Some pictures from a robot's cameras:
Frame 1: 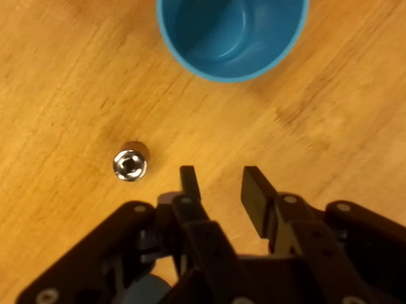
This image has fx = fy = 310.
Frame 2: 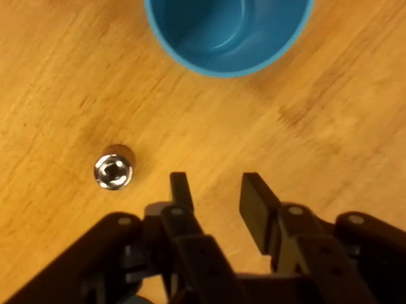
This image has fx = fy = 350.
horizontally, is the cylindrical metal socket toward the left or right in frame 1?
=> Left.
